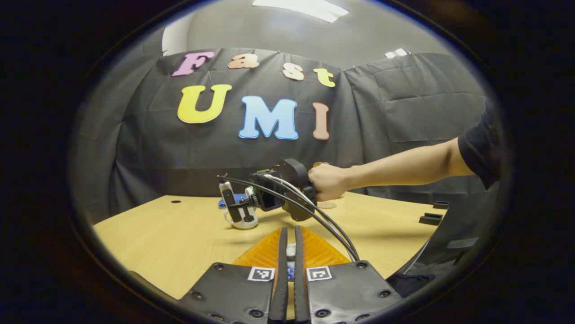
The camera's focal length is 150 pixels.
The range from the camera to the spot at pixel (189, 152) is 710 mm.
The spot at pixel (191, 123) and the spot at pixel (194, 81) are 414 mm apart.
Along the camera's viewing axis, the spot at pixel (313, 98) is 1013 mm out.
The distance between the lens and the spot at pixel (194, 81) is 707 mm.
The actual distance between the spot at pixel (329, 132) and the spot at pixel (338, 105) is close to 330 mm.
